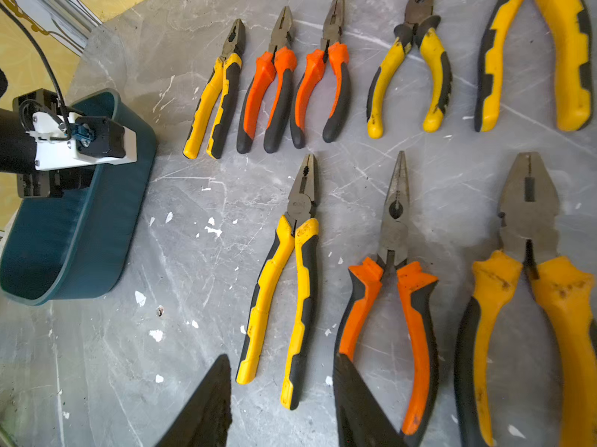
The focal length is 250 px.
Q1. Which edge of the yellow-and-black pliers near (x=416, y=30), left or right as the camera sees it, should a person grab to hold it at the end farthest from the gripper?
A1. right

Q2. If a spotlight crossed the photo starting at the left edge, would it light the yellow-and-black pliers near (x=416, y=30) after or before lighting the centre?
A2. after

